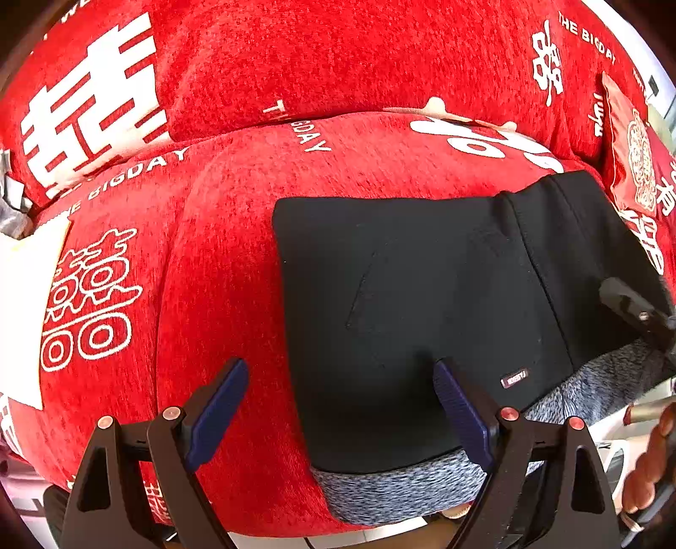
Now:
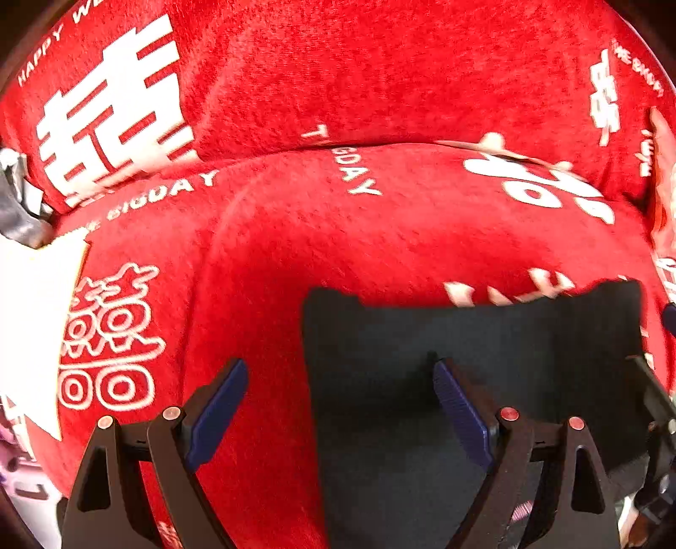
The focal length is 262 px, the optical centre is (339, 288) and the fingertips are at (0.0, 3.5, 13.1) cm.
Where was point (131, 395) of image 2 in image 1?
[109, 340]
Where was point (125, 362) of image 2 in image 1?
[105, 312]
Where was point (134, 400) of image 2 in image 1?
[112, 345]
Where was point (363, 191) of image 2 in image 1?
[317, 149]
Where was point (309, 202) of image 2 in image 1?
[270, 162]
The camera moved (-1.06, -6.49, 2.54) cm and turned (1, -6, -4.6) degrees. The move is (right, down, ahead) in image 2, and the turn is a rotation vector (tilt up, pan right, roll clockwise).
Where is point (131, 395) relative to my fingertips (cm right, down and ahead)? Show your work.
Match in image 1: (109, 340)
Lens distortion: too large to triangulate
Estimated depth: about 17.7 cm
Right of the camera: about -20.3 cm
Down from the camera: about 10.4 cm
Offset = (right, down, depth) - fingertips = (-20.3, 10.4, 17.7) - (0.0, 3.5, 13.1) = (-20.3, 6.9, 4.6) cm
If I closed now, would that point be between the fingertips? no
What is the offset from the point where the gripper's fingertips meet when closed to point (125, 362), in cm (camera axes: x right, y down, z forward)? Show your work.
Match in image 1: (105, 312)
Lens distortion: too large to triangulate
Estimated depth: about 18.9 cm
Right of the camera: about -21.6 cm
Down from the camera: about 7.5 cm
Offset = (right, down, depth) - fingertips = (-21.6, 7.5, 18.9) - (0.0, 3.5, 13.1) = (-21.6, 4.0, 5.8) cm
If I closed now, would that point be between the fingertips? no
